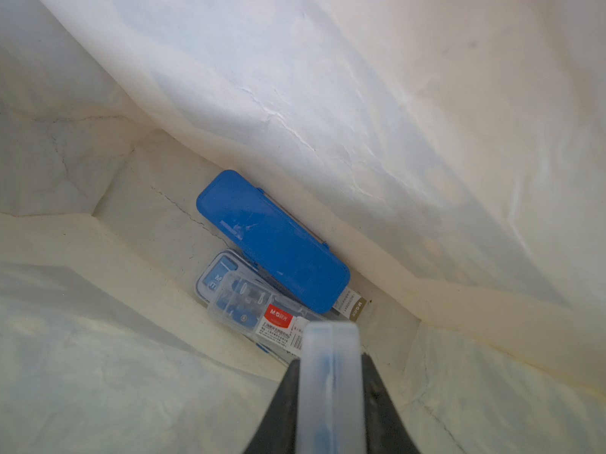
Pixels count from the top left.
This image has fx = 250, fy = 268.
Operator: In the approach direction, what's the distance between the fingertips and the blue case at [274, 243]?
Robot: 14.0cm
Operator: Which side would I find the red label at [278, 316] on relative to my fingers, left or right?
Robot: Left
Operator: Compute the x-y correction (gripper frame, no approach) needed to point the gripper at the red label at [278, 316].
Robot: Left by 4.6cm, then down by 7.7cm
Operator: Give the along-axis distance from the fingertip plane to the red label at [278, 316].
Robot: 10.1cm
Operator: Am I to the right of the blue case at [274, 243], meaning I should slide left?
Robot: Yes
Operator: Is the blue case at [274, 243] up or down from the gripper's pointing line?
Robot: Down
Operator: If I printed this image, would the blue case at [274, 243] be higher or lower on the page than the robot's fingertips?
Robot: Higher
